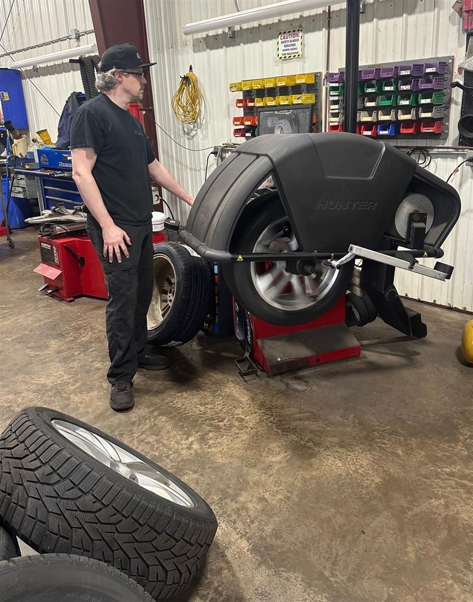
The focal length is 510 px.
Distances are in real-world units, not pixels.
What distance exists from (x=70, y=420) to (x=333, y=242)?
1.33 metres

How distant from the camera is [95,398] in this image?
8.73ft

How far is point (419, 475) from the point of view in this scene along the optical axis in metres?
2.01

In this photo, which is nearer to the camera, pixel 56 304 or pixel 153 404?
pixel 153 404

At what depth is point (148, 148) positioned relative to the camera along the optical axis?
2586 millimetres

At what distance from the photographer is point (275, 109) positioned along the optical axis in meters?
4.32

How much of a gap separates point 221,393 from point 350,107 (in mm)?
1641

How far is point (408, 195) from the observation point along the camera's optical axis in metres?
2.45

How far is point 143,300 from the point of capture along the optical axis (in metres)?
2.74

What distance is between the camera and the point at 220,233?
2.19 m

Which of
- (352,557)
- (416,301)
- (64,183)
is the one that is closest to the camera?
(352,557)

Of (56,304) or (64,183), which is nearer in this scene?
(56,304)

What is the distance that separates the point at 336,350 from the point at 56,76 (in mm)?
6397

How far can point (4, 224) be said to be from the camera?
656 centimetres

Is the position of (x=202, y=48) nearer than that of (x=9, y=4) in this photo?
Yes

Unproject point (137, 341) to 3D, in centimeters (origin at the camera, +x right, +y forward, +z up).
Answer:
(-55, 285, -23)

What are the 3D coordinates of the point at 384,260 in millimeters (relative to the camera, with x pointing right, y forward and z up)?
(668, 2324, 183)

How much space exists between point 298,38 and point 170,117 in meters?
1.92

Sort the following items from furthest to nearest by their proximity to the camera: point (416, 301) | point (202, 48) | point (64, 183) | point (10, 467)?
1. point (64, 183)
2. point (202, 48)
3. point (416, 301)
4. point (10, 467)

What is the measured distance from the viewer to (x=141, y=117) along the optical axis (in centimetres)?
505

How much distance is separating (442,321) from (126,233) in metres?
2.24

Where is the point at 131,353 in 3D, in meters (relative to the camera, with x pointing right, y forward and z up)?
(-0.54, 2.63, -0.27)

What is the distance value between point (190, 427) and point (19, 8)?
7689 millimetres
